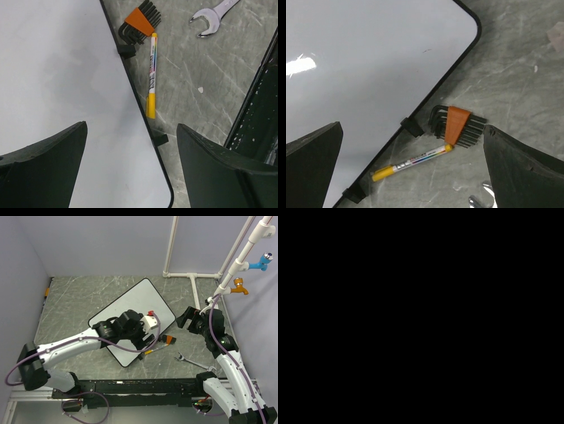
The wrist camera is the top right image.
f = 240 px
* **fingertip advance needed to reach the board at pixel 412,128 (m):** 0.10
